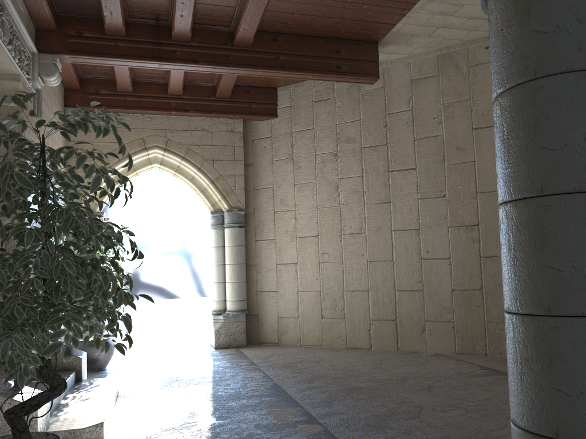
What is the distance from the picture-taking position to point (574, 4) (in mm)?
968

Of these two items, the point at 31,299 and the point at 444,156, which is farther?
the point at 444,156

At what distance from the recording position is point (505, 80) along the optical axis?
3.46ft

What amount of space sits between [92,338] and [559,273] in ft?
16.4

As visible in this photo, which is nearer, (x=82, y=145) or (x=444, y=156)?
(x=444, y=156)

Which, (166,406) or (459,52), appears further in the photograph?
(459,52)

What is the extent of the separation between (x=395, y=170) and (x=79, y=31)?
3.49m

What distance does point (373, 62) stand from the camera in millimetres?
5342

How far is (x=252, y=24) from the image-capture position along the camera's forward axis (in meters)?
4.55

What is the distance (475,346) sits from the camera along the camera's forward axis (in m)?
5.29

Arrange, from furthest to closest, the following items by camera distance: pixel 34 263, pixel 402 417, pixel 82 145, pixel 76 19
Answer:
pixel 82 145
pixel 76 19
pixel 402 417
pixel 34 263

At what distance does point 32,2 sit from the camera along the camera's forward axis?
406 centimetres

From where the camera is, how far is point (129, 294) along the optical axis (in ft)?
6.56

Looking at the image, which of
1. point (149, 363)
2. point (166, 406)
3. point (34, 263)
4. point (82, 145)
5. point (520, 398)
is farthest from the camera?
point (82, 145)

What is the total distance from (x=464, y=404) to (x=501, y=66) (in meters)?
2.83

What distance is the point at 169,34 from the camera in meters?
4.80

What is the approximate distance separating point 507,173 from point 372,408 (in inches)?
104

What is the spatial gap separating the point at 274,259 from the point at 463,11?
3.49 m

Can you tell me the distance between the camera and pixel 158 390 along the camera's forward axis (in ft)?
13.6

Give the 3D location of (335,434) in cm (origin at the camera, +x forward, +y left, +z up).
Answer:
(287, -24, -108)

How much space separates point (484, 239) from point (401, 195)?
3.37ft

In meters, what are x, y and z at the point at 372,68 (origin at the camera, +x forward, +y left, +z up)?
(5.35, -0.84, 1.85)

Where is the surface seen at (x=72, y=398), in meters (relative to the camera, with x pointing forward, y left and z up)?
(3.45, 1.50, -1.06)
